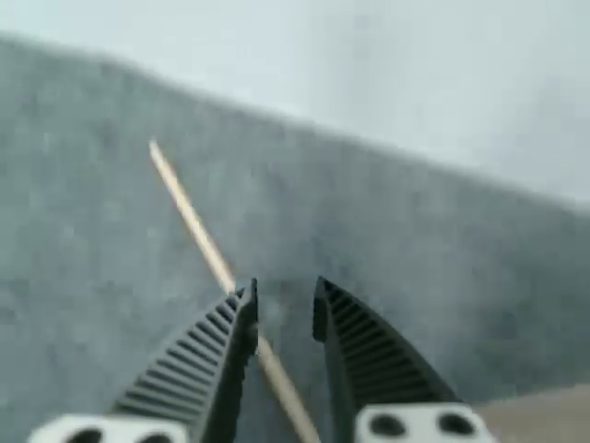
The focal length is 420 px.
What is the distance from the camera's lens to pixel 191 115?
0.750 feet

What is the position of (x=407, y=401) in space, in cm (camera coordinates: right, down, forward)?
(2.2, 3.5, 8.2)

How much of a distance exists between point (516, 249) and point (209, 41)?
201mm

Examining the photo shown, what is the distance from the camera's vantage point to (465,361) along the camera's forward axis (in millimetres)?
193

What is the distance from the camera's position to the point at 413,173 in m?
0.249

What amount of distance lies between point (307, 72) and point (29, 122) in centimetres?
13.8

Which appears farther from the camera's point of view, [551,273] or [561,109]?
[551,273]

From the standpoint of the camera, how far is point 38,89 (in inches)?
8.33

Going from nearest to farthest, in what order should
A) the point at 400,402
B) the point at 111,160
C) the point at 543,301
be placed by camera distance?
the point at 400,402 → the point at 111,160 → the point at 543,301

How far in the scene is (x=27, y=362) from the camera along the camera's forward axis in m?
0.150

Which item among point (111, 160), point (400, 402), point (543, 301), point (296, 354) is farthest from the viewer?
point (543, 301)

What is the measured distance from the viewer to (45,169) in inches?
7.50

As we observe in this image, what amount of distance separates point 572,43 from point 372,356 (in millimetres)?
175

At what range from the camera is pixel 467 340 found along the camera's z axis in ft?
0.654

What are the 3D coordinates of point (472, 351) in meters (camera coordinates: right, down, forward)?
(0.084, 0.061, 0.197)

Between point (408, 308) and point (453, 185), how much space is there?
91mm

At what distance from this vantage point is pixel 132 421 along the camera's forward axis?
0.239ft

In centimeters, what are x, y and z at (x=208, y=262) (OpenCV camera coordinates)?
(-3.8, 1.8, 18.7)

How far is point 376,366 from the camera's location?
92 mm

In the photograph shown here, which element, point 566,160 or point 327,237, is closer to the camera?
point 327,237

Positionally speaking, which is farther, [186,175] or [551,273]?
[551,273]

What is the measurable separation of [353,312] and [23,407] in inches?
4.70

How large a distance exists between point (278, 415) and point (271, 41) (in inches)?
6.62
